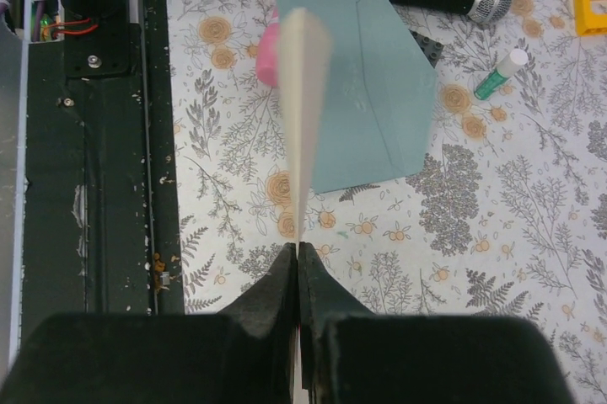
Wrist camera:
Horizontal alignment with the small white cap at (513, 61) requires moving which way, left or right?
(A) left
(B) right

(B)

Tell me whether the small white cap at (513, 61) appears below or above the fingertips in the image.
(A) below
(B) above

(B)

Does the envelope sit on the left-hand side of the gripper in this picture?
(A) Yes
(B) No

(B)

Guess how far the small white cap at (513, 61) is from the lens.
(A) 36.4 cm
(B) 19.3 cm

(A)

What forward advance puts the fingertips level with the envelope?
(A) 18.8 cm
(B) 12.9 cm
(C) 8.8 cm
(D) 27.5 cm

(D)

